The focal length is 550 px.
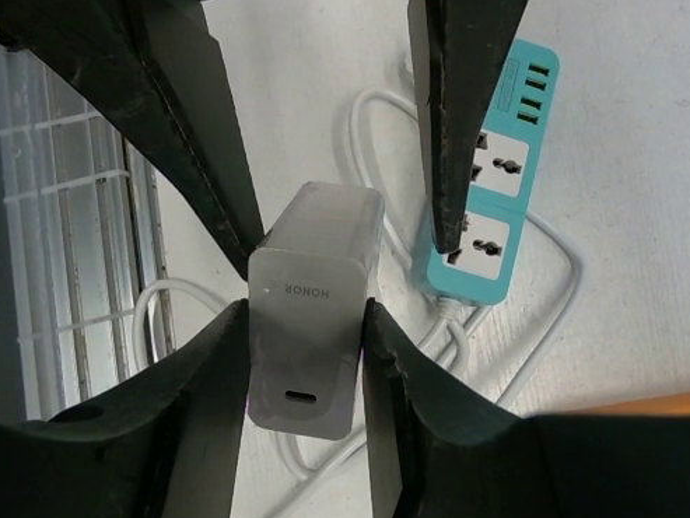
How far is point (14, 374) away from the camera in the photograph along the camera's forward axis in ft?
1.262

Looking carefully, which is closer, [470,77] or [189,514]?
[189,514]

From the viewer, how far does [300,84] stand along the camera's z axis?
375mm

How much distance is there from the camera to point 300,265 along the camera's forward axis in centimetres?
13.1

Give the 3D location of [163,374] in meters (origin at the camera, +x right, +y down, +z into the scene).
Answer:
(-0.031, 0.020, 0.093)

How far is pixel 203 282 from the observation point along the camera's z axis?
373 mm

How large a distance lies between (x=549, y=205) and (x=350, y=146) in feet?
0.440

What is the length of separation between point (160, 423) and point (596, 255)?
0.332m

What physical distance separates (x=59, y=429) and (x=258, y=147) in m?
0.326

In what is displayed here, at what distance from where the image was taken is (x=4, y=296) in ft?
1.277

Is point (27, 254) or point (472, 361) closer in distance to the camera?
point (472, 361)

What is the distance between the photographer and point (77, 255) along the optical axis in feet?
1.266

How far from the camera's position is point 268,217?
371 millimetres

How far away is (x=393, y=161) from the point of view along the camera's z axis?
0.365m

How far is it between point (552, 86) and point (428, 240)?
0.118 m

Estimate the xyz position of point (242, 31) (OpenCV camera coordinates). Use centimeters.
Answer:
(-7.2, -16.1, 38.2)

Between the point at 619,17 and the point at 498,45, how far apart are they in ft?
1.035

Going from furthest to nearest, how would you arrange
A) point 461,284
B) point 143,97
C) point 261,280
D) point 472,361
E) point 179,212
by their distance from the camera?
point 179,212
point 472,361
point 461,284
point 261,280
point 143,97

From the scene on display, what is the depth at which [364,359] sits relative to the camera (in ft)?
0.444

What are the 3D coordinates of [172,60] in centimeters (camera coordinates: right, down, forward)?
(-3.4, -3.9, 10.7)

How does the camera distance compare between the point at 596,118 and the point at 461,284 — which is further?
the point at 596,118

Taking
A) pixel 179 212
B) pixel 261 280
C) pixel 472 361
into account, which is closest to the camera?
pixel 261 280

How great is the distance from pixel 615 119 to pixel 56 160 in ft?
1.267
